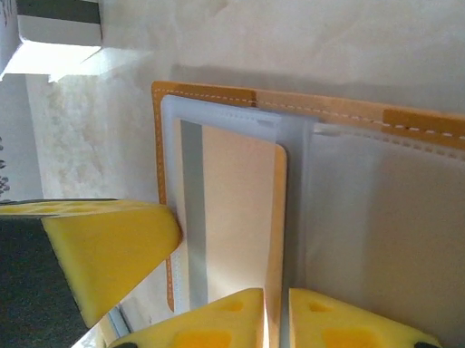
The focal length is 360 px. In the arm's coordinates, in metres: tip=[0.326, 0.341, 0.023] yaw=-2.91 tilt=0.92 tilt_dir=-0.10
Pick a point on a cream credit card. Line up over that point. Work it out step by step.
Cream credit card: at (238, 196)
Where the gripper would land: (286, 302)
Gap right in the picture ~ -0.025 m
Gap up in the picture ~ 0.024 m
Picture right, in the arm's axes = (cos(yaw), sin(yaw)) = (cos(-2.91), sin(-2.91)) = (-0.973, -0.230)
Picture up, in the arm's axes = (-sin(yaw), cos(yaw)) = (0.230, -0.973)
Move = gap right * picture right + gap up * picture up = -0.025 * (-0.973, -0.230) + 0.024 * (0.230, -0.973) = (0.030, -0.018) m
New position = tip + move = (0.326, 0.341) + (0.030, -0.018) = (0.356, 0.323) m
Length of the move = sqrt(0.030**2 + (-0.018)**2) = 0.035 m
Lined up before the move (within 0.02 m)? 0.035 >= 0.02, so no
